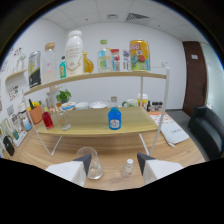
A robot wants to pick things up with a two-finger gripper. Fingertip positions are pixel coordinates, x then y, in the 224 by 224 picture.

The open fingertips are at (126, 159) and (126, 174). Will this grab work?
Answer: Yes

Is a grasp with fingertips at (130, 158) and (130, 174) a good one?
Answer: Yes

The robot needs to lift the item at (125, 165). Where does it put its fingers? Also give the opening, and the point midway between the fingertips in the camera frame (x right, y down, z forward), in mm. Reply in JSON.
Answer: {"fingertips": [[119, 166], [138, 166]], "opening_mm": 60, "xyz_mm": [52, 170, 234]}

